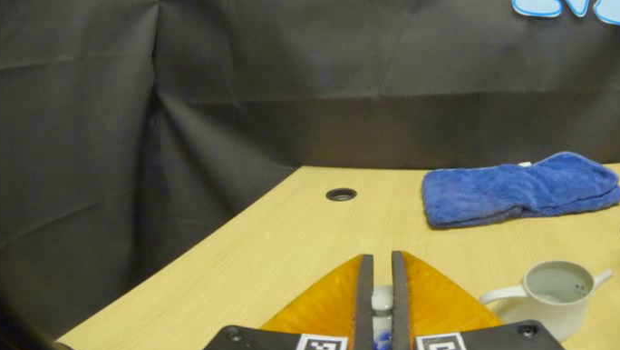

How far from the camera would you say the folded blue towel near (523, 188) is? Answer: 14.5 inches
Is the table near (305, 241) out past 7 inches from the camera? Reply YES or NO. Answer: YES
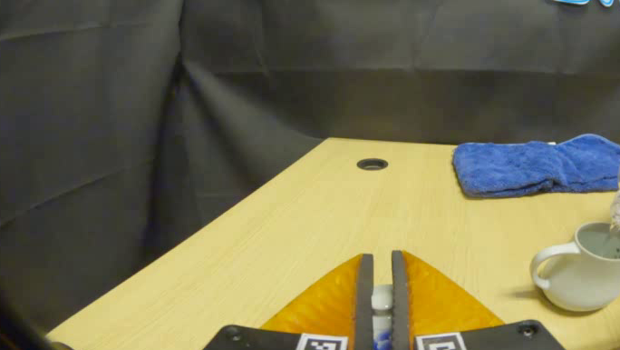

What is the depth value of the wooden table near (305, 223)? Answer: 14.5 inches
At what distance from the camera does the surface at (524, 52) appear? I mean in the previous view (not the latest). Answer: 17.3 inches
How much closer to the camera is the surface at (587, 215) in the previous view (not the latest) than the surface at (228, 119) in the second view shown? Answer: 18.2 inches
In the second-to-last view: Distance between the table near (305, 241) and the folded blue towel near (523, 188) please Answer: 13.7 inches
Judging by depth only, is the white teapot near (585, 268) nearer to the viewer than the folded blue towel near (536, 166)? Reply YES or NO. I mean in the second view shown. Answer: YES
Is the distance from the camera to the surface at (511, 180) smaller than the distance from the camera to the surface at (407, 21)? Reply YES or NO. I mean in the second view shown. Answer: YES
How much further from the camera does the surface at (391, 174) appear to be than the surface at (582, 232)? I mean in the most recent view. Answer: 13.4 inches
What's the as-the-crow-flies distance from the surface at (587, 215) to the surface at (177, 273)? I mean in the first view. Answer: 23.8 inches
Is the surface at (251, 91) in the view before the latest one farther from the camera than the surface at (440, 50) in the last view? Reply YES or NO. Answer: YES
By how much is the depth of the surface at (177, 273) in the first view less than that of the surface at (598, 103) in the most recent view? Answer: 3.1 inches
